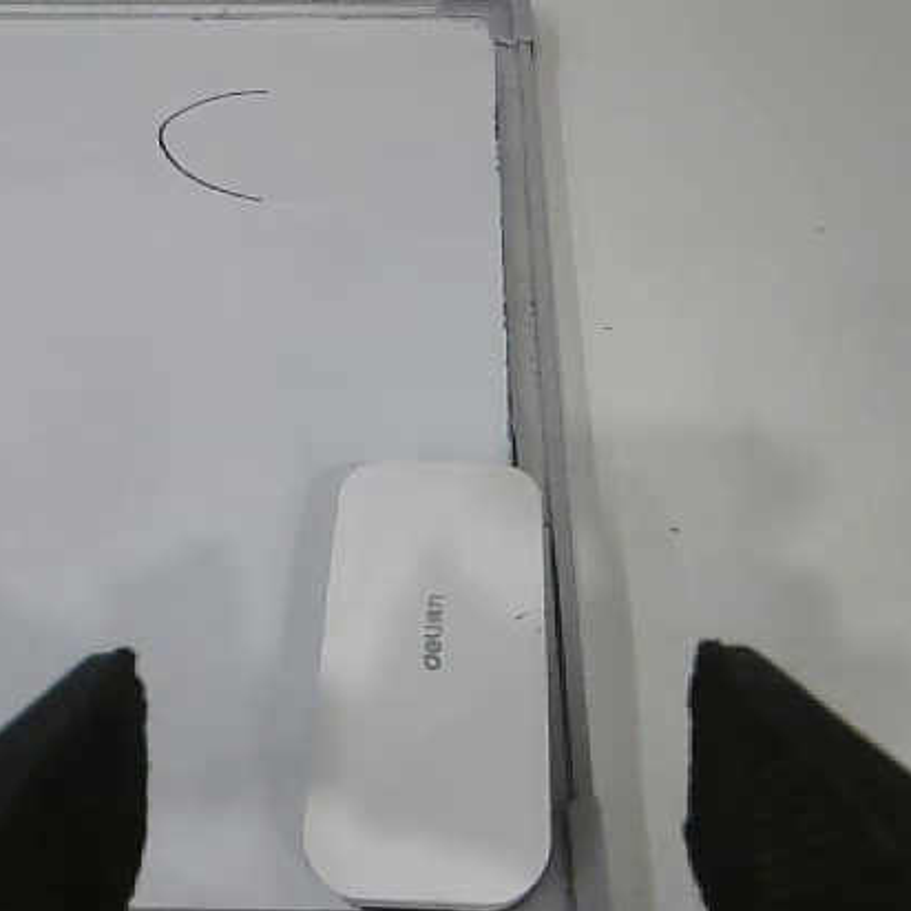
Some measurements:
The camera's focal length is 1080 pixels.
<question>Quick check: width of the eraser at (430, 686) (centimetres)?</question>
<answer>around 6.0 cm</answer>
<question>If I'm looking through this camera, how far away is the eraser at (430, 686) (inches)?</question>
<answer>around 11.1 in</answer>
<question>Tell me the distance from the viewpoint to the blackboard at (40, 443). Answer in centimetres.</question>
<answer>around 36.7 cm</answer>
